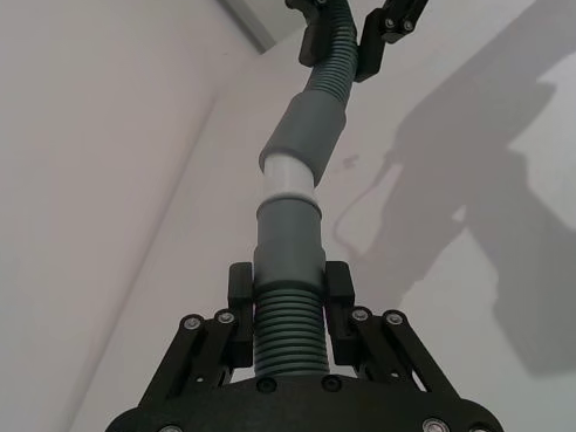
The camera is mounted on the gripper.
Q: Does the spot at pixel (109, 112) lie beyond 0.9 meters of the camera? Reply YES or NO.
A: NO
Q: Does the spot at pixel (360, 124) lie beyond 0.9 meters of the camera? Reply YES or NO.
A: NO
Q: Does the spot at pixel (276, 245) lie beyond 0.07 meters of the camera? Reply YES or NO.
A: YES
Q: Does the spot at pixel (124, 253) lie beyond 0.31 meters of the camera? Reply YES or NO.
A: YES
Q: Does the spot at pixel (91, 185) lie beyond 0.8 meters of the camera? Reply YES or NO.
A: NO
